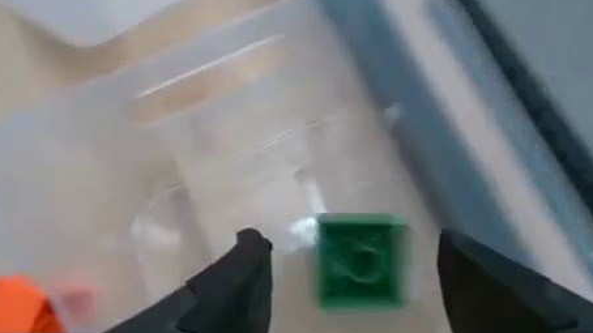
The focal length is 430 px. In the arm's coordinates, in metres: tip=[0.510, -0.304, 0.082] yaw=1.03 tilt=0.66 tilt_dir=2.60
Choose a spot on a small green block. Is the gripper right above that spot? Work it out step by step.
Small green block: pixel (359, 259)
Going straight down, the gripper lands at: (339, 268)
Offset right in the picture ≈ 0.007 m
Offset up in the picture ≈ 0.003 m
Picture right, in the arm's axes = (cos(yaw), sin(yaw)) = (cos(1.03), sin(1.03)) = (0.515, 0.857)
Picture up, in the arm's axes = (-sin(yaw), cos(yaw)) = (-0.857, 0.515)
Move = offset right · picture right + offset up · picture up = 0.007 · (0.515, 0.857) + 0.003 · (-0.857, 0.515) = (0.001, 0.008) m
Goal = tip + move = (0.510, -0.304) + (0.001, 0.008) = (0.511, -0.296) m
Length of the move = √(0.001² + 0.008²) = 0.008 m
Lined up (within 0.02 m)? 0.008 < 0.02, so yes
